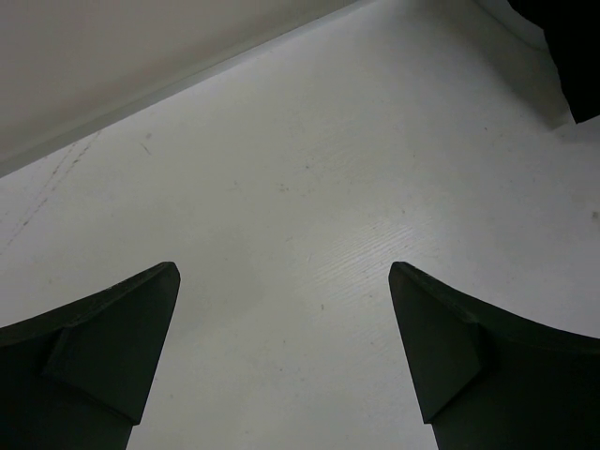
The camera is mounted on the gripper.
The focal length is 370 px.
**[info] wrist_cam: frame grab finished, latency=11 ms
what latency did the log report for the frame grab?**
11 ms

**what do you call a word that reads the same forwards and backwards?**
a palindrome

**How far is the point at (574,56) from where the picture was taken in cm? Answer in a sentence.**
I'd say 41.9 centimetres.

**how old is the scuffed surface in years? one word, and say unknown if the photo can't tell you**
unknown

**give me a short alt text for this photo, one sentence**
two dark gripper jaws over a pale, marked surface with something black in the top right corner.

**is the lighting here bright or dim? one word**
dim

**The point at (302,367) is it farther from camera than the point at (247,58)?**
no

